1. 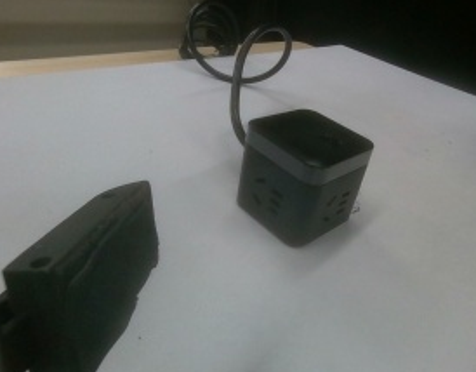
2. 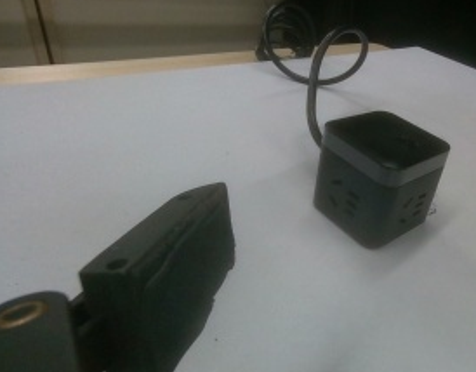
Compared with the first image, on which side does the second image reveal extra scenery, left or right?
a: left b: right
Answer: a: left
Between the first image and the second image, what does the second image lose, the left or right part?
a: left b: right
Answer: b: right
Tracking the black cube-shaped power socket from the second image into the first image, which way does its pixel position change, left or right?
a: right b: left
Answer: b: left
